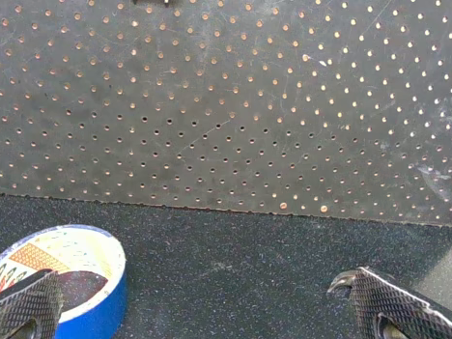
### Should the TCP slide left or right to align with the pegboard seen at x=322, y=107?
Right, no doubt.

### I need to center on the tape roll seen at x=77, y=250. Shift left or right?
Confirmed: left.

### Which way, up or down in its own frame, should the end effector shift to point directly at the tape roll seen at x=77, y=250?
It's down in the gripper's frame.

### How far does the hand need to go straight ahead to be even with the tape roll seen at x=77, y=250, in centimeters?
It's 12.2 centimeters.

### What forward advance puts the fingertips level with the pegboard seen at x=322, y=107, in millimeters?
244 millimeters forward.

